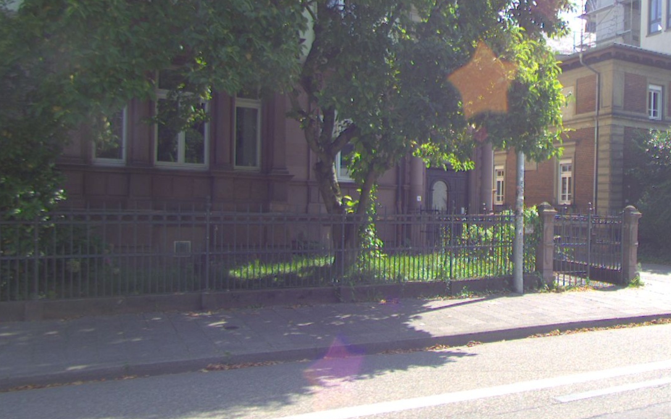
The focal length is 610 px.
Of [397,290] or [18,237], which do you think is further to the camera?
[397,290]

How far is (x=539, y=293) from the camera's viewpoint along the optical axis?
10.9 meters

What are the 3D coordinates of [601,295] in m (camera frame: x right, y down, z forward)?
(4.94, 1.54, 10.70)

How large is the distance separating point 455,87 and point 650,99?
18.7 meters

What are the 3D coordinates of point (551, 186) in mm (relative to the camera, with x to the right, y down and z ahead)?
(8897, -935, 24070)

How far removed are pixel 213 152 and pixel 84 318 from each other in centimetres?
555

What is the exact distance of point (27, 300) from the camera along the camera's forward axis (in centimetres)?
873

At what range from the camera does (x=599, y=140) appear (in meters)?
21.5

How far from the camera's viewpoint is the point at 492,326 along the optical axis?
27.6 feet

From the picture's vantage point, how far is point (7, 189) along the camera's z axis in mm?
8595

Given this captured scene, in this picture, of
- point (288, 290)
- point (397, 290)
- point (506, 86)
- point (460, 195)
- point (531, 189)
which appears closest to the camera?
point (506, 86)

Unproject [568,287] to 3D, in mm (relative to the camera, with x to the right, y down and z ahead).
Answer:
(4625, 1501, 11552)

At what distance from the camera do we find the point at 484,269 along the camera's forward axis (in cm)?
1174

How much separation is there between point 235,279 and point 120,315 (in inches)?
94.4

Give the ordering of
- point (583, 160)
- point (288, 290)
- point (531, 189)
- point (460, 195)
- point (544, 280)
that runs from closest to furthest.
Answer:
point (288, 290) < point (544, 280) < point (460, 195) < point (583, 160) < point (531, 189)

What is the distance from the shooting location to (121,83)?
7595mm

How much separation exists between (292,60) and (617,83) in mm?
17576

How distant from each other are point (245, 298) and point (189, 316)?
1.05 m

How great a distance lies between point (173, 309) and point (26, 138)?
291 centimetres

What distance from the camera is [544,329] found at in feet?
27.9

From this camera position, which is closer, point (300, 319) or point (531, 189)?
point (300, 319)

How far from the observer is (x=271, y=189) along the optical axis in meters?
14.0

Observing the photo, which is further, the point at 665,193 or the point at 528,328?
the point at 665,193
